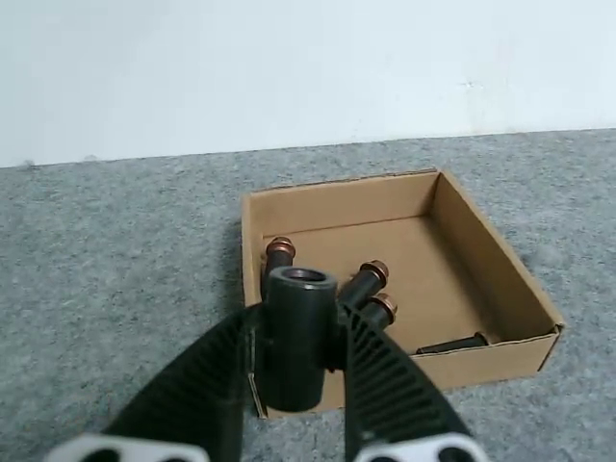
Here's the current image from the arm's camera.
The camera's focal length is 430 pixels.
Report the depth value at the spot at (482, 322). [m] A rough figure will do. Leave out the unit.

0.26

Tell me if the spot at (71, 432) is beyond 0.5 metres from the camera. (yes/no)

No

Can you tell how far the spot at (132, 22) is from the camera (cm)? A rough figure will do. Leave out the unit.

37

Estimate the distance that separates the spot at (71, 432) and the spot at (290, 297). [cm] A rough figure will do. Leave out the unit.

17

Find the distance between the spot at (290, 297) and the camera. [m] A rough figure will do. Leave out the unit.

0.11

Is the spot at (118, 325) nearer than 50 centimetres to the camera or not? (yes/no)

Yes

